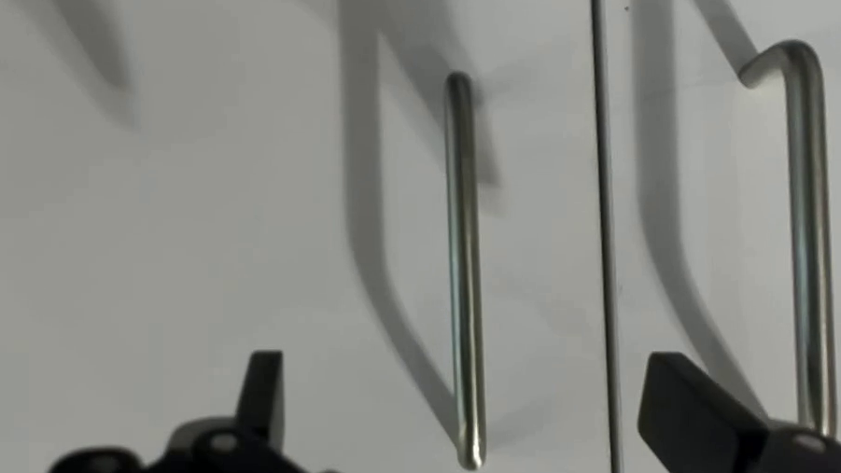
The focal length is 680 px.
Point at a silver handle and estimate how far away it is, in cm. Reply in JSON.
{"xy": [790, 59], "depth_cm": 17.1}
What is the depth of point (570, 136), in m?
0.203
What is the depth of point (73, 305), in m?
0.224
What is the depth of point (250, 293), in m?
0.217
